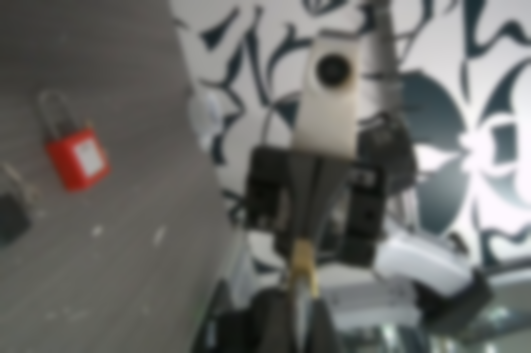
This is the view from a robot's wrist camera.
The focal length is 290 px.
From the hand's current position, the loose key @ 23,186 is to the left.
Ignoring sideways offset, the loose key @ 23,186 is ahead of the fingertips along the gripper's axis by 14 cm.
